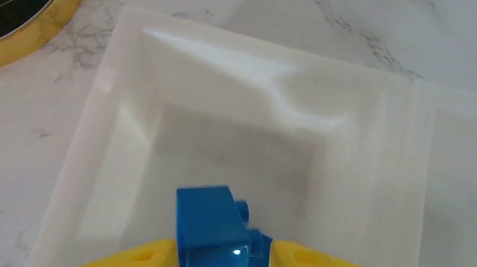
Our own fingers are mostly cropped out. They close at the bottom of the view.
Q: What's the distance from my viewpoint to the blue lego at pixel [223, 254]?
A: 9.6 cm
